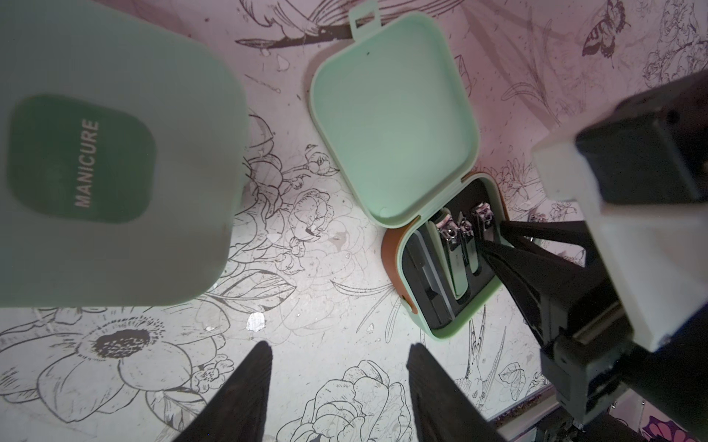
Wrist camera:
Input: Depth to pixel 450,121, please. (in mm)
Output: about 190 millimeters
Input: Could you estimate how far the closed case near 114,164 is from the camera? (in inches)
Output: about 3.7 inches
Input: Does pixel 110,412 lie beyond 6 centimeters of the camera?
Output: yes
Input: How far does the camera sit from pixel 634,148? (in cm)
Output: about 8.1 centimeters
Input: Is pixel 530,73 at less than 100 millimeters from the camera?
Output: no
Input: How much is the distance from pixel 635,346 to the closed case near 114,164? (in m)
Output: about 0.233 meters
